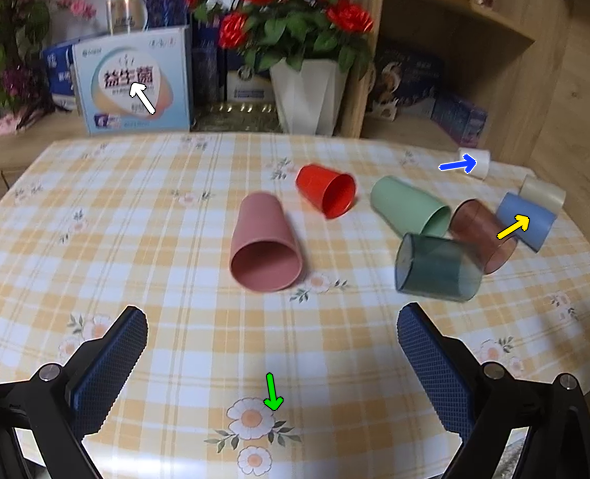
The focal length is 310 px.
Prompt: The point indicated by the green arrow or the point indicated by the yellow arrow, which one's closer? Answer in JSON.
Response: {"result": "point indicated by the green arrow"}

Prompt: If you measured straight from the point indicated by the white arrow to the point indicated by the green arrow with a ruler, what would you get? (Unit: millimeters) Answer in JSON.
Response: {"result_mm": 672}

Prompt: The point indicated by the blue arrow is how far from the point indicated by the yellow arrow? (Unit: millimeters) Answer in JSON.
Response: {"result_mm": 187}

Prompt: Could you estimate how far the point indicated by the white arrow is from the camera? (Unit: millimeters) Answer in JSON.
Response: {"result_mm": 560}

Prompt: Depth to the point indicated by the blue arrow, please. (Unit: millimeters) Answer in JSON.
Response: {"result_mm": 557}

